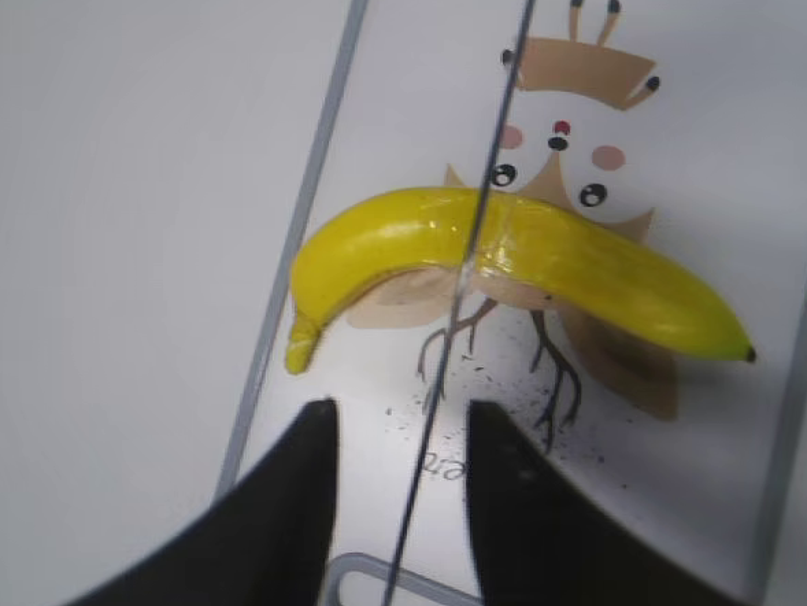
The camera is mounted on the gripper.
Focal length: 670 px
[request] Find the left/right offset of the banana relative to the tips of the gripper.
[reply] Right by 5.4 centimeters
[request] Does the extended centerline of the gripper come within 5 centimeters of the blade at (435, 394)? Return a boolean.
[reply] False
[request] How far forward, along the gripper's axis, is the banana from the tips of the jaws?
[reply] 14.6 centimeters
